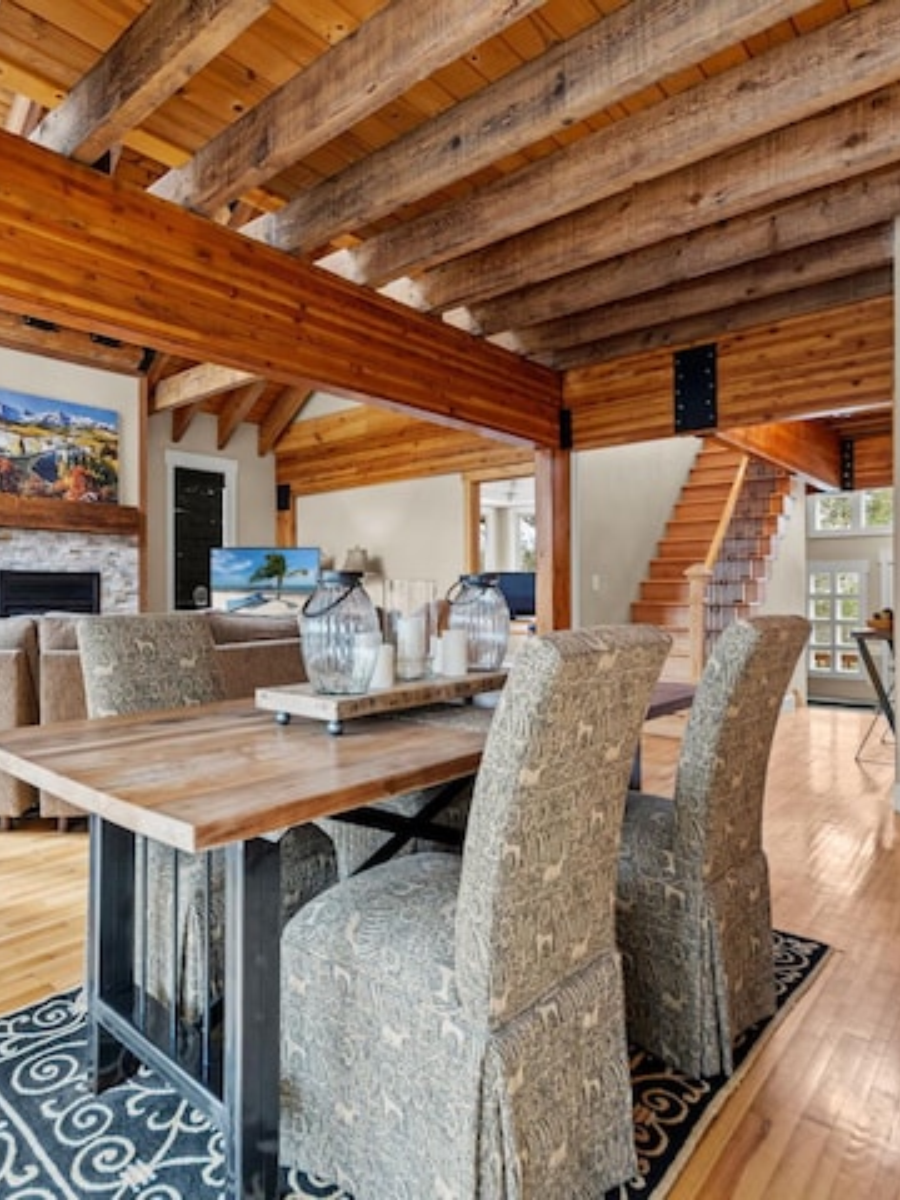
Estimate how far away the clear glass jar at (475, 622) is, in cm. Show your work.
Opposite edges: (478, 574), (478, 670)
Real size ~ 28.6 cm
Apparent size = 670 - 574 = 96 px
Focal length ~ 770 px
Distance = focal length * real size / apparent size = 770 * 28.6 / 96 = 229.4 cm
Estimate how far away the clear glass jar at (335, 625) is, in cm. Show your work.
Opposite edges: (340, 570), (340, 695)
Real size ~ 27.9 cm
Apparent size = 695 - 570 = 125 px
Distance = focal length * real size / apparent size = 770 * 27.9 / 125 = 171.9 cm
